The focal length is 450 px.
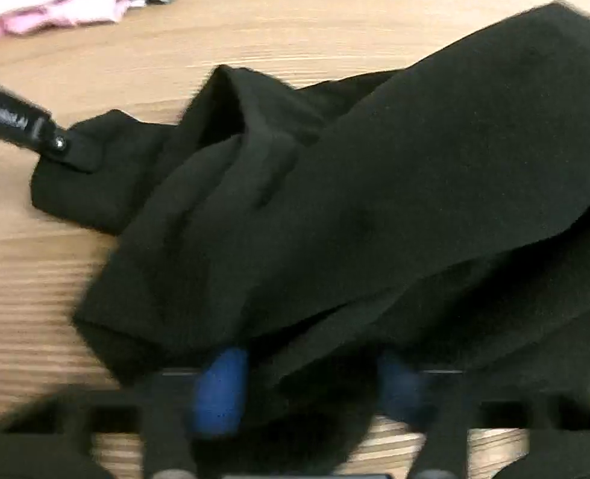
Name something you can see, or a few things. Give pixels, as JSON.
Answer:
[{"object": "black garment", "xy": [419, 173]}]

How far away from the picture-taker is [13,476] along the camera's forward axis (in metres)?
0.053

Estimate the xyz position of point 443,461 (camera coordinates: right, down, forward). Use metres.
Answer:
(0.024, 0.035, 0.062)

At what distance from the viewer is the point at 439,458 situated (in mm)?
63

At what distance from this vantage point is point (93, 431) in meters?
0.075

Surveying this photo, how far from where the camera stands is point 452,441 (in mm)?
68

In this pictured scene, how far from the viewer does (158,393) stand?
0.284 feet

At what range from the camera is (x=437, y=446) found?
6.7cm

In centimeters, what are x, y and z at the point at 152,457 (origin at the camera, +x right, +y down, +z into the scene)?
(-2.4, 3.5, 6.5)

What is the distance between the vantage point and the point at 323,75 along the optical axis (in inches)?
13.16

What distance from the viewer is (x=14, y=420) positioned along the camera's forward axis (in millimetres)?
71
